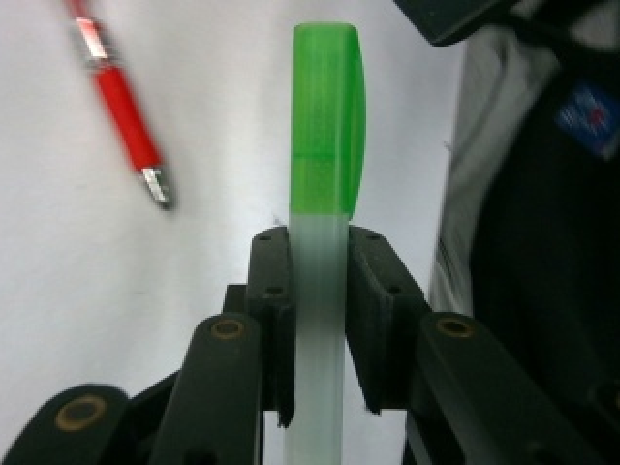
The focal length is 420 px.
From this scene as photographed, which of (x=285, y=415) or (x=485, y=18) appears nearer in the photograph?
(x=285, y=415)

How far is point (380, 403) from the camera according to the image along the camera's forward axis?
79 mm

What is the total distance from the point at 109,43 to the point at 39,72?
0.094ft

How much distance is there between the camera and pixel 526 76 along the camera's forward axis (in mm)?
346

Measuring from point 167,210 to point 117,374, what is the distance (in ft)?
0.21

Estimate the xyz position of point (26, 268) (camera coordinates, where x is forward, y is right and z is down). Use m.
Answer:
(0.144, -0.102, 0.013)

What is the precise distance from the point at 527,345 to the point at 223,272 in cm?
22.3

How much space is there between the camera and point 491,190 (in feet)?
1.08

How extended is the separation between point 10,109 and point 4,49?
2.3 cm

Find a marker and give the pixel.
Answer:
(320, 221)

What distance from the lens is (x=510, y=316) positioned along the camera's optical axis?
294 millimetres

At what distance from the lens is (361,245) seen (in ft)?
0.31

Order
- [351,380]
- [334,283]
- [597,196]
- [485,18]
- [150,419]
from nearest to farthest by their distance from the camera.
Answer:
[150,419] → [334,283] → [485,18] → [351,380] → [597,196]

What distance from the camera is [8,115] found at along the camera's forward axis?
0.15 metres

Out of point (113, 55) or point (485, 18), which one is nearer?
point (485, 18)

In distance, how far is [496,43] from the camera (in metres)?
0.35

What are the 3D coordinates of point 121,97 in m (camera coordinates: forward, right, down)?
(0.147, -0.068, -0.049)

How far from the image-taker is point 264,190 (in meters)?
0.17
